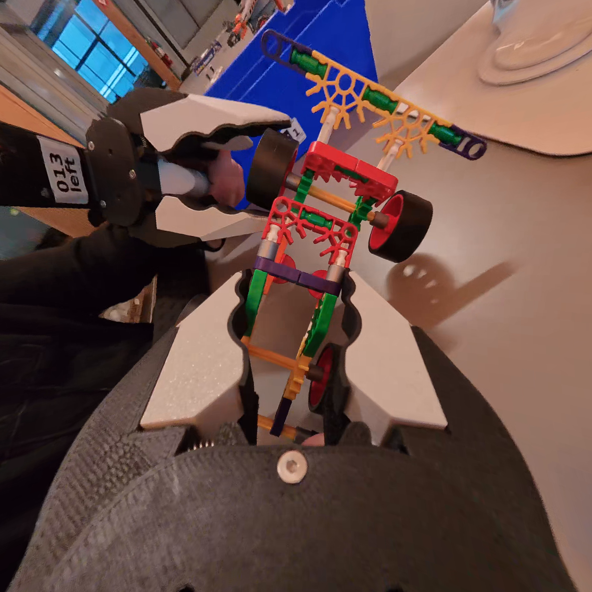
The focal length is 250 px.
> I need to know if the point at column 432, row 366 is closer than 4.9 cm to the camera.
Nope
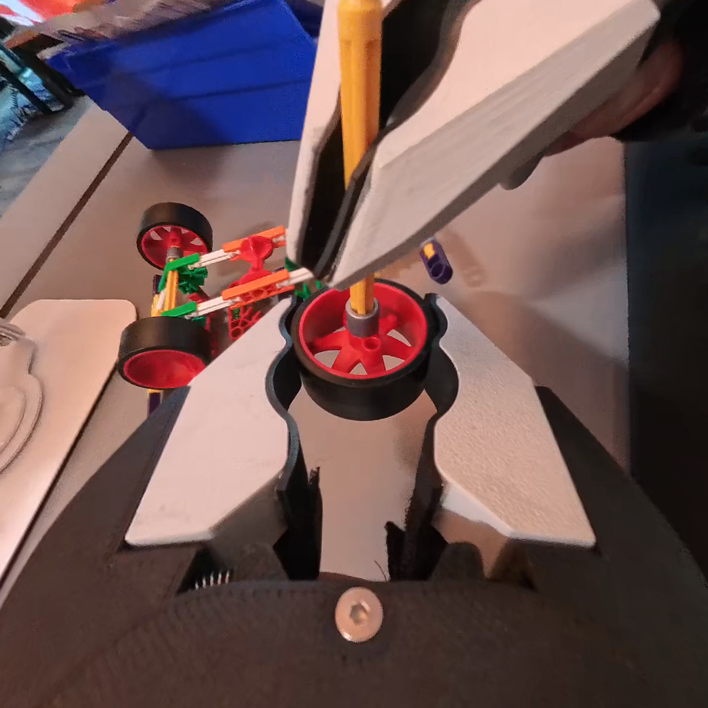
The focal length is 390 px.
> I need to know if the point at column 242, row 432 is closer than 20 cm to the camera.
Yep
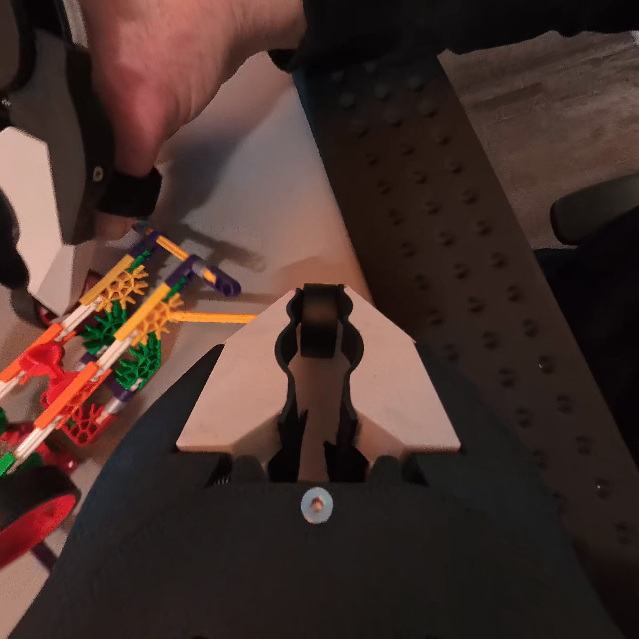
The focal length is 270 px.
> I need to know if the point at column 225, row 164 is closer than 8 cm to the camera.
Nope
